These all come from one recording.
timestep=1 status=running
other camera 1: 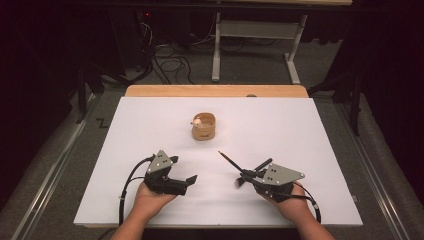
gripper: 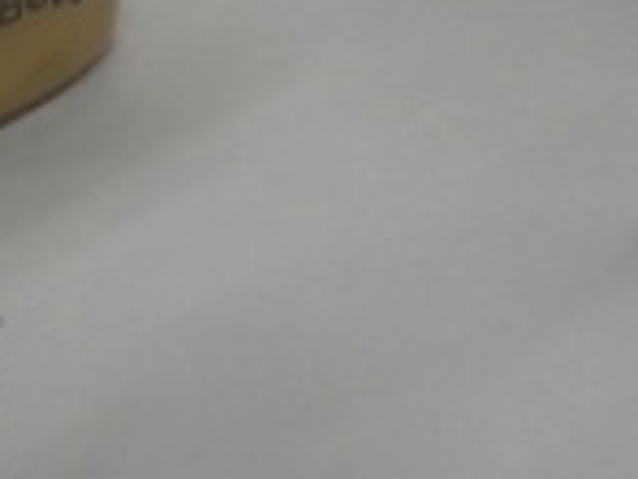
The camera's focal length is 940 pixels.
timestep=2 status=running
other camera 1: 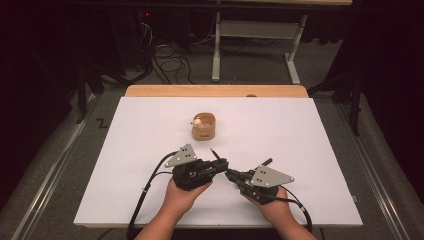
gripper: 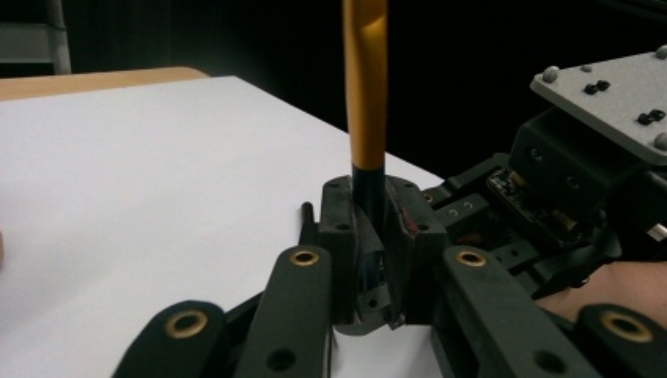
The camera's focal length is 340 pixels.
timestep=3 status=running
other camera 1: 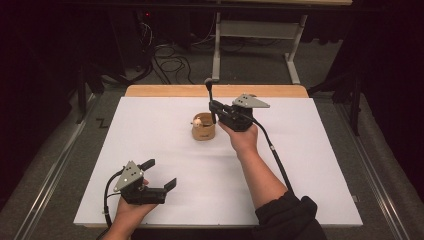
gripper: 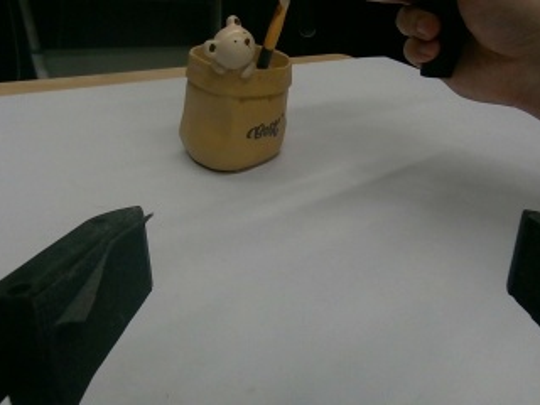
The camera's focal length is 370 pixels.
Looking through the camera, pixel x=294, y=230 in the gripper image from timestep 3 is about 23.6cm away.
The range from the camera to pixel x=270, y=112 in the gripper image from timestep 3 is 27.2cm.
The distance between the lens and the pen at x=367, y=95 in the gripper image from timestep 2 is 7.6cm.
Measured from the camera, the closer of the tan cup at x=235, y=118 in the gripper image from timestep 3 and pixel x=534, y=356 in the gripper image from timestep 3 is pixel x=534, y=356 in the gripper image from timestep 3.
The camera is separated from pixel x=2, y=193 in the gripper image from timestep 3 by 23.9cm.
